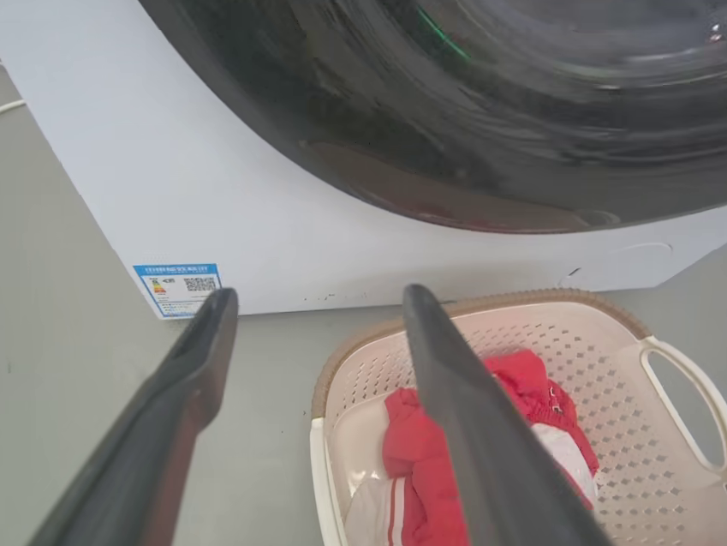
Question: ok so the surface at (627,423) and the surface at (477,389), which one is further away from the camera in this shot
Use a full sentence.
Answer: Comparing the surface at (627,423) with the surface at (477,389), the object at greater depth is the surface at (627,423).

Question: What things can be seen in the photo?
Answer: Washing machine, label, laundry basket, clothes, gripper fingers

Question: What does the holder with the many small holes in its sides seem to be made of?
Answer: Plastic

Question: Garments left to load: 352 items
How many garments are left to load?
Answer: 352 items

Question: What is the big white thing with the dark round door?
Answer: A front-loading washing machine

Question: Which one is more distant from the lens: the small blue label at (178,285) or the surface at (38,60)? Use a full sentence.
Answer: For the small blue label at (178,285) versus the surface at (38,60), the deeper object is the small blue label at (178,285).

